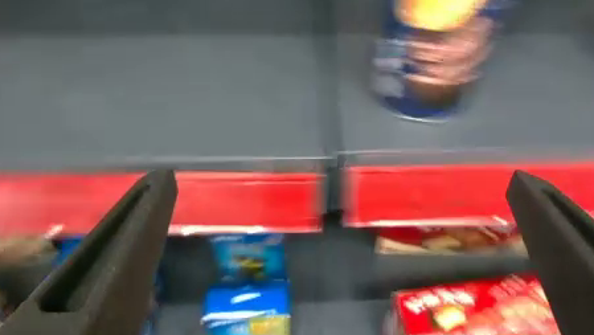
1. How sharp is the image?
The image is quite blurry, with soft edges and unreadable lettering.
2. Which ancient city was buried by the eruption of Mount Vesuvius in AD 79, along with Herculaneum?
Pompeii
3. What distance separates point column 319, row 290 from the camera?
0.602m or so.
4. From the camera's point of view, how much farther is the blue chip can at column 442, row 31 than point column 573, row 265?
Close to 0.140m.
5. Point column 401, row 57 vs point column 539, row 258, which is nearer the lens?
Point column 539, row 258 is closer to the camera.
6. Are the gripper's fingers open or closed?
The gripper's fingers are wide open.
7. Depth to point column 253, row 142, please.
0.271m from the camera.
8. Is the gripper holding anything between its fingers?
No, nothing is held.
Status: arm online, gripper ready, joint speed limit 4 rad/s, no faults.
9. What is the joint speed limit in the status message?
4 rad/s
